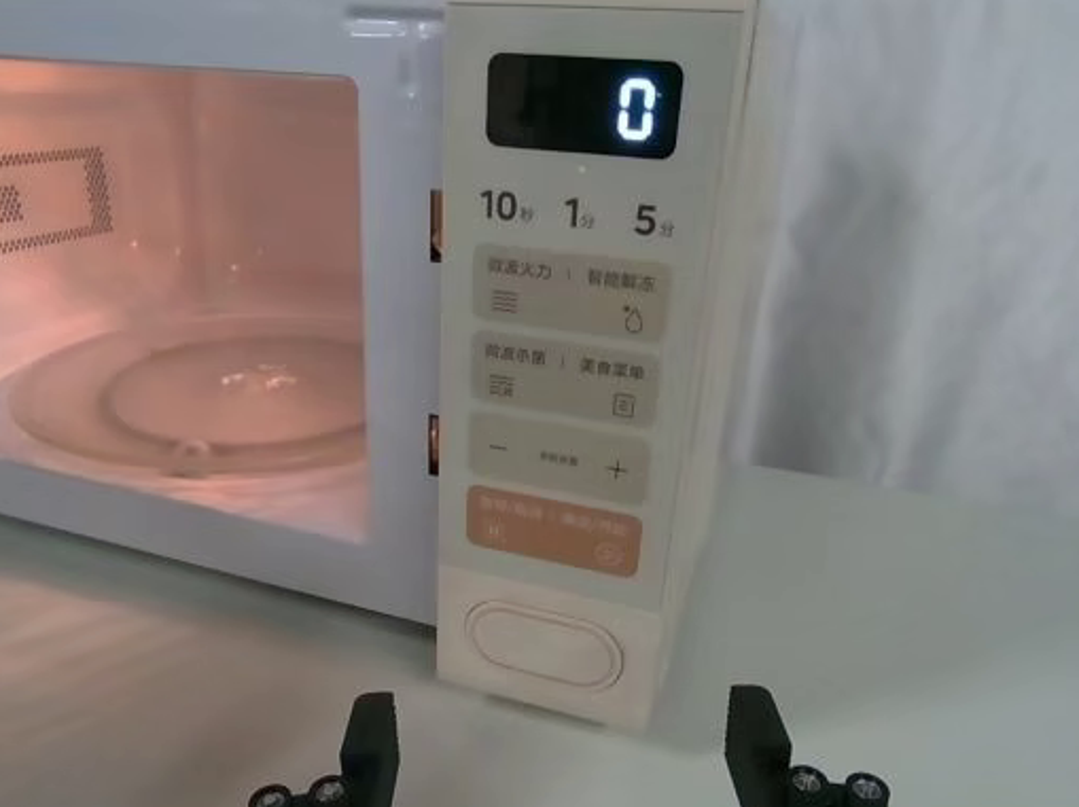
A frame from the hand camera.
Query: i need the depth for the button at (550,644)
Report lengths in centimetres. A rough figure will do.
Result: 29
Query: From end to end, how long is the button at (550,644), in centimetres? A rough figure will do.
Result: 6
